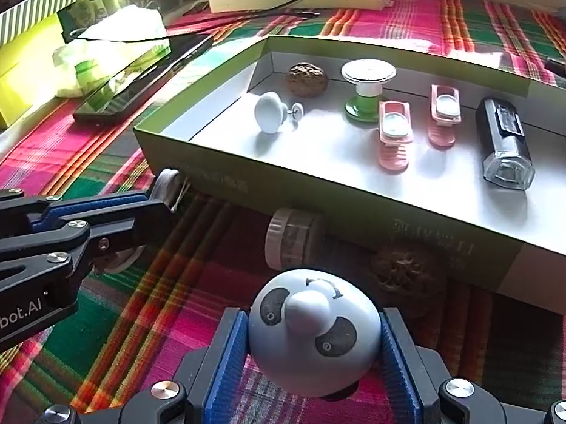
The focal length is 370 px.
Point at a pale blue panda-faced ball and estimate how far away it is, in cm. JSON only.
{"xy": [315, 330], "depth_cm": 10.6}
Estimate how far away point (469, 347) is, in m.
0.132
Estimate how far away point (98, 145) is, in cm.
26.3
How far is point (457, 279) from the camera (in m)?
0.150
